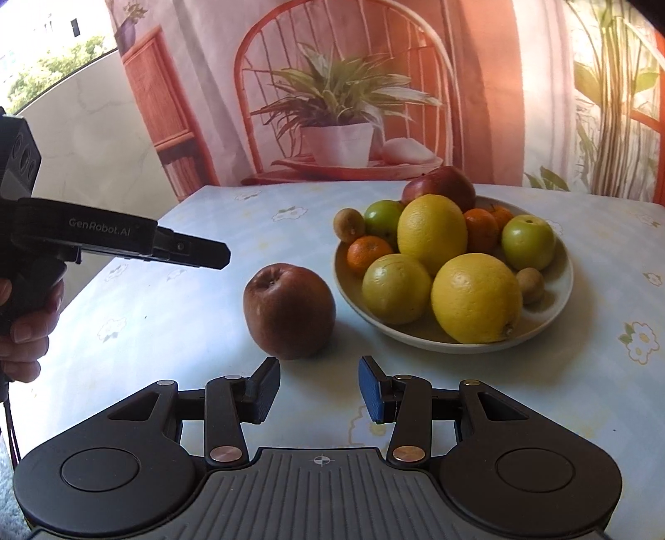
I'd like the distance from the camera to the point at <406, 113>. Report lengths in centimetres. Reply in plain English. The depth is 42.6 centimeters.
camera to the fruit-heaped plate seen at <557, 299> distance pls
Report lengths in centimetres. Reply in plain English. The fruit-heaped plate seen at <557, 299> sits about 16.9 centimeters away.
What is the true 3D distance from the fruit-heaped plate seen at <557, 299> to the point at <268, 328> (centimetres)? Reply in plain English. Around 19.7 centimeters, point to point.
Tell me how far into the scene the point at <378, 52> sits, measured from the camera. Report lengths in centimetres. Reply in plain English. It's roughly 36.8 centimeters from the lens.
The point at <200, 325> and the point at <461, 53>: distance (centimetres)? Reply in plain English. 49.8 centimeters
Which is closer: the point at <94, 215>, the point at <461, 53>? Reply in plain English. It's the point at <94, 215>.
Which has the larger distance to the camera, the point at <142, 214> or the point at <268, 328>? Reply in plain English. I'd go with the point at <142, 214>.
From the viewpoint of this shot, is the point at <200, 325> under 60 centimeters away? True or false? True.
